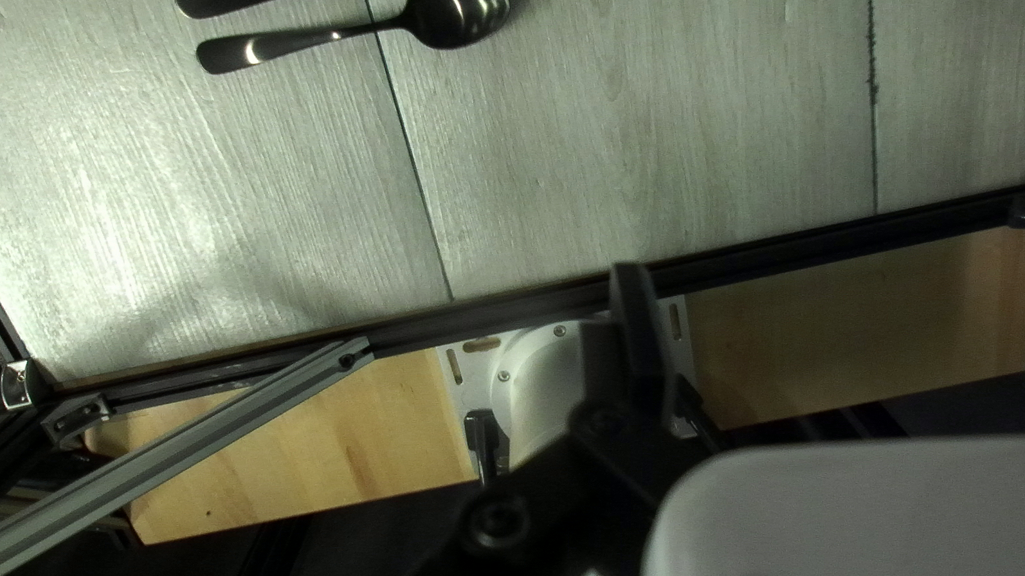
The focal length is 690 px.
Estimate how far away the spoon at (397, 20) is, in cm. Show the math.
Physical size: about 19.6 cm
Edges: (197, 54), (509, 2)
Size in the image = sqrt((509 - 197)^2 + (54 - 2)^2) = 316 px
Distance from the camera = focal length * physical size / size in the image = 690 * 19.6 / 316 = 42.8 cm
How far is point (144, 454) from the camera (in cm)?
40.2
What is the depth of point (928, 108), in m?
0.453
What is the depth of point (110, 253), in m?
0.477
